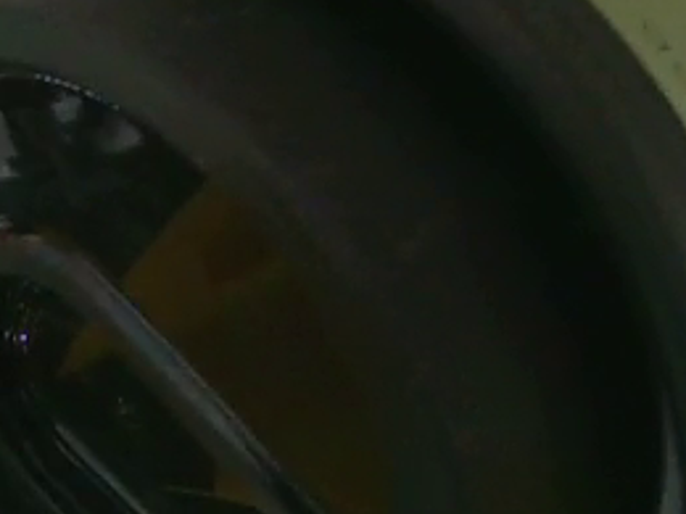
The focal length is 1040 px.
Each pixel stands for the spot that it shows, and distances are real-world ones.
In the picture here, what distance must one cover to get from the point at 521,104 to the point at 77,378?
0.180 ft

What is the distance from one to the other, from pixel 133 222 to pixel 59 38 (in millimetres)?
17

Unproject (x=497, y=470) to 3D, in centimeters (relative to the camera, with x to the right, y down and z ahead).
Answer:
(0.9, 1.2, 6.3)

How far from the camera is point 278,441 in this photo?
0.077m

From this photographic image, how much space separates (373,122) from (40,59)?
0.076ft

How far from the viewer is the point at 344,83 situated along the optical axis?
64mm

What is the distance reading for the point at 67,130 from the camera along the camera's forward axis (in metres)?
0.078

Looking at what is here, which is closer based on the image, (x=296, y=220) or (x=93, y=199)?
(x=296, y=220)

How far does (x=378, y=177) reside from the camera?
0.202ft

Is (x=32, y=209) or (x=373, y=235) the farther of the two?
(x=32, y=209)

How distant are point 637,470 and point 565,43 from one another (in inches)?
1.16

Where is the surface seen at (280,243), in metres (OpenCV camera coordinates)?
(-0.004, -0.001, 0.061)

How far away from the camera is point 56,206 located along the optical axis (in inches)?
3.27

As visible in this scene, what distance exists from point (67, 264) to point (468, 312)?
36 millimetres

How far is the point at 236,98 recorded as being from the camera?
62mm

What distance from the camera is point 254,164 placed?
0.060 metres

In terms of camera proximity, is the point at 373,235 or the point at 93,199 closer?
the point at 373,235

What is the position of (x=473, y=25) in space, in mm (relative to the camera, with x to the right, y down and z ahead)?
(8, -14, 63)

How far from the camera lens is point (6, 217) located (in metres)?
0.087

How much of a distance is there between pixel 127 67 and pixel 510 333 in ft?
0.094

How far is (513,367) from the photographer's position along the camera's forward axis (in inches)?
2.50
